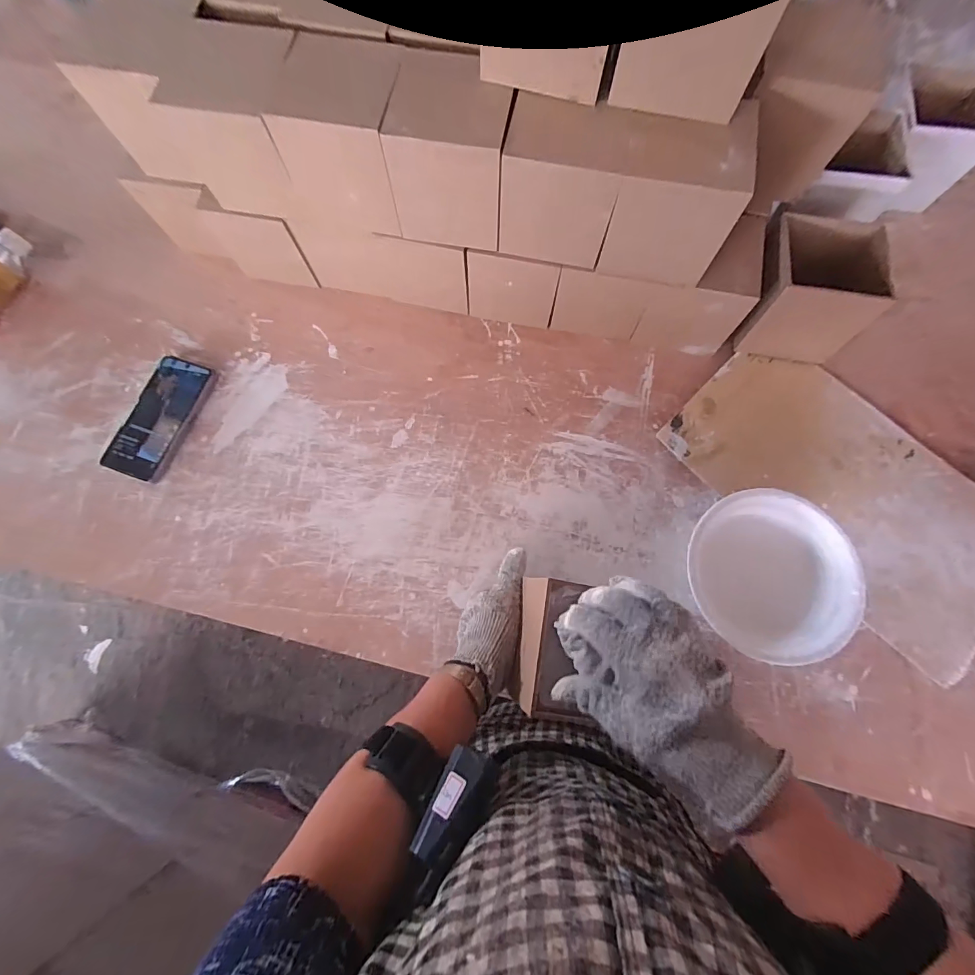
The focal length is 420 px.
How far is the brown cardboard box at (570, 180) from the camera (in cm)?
42.2
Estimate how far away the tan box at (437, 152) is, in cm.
42.5
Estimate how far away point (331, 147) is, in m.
0.380
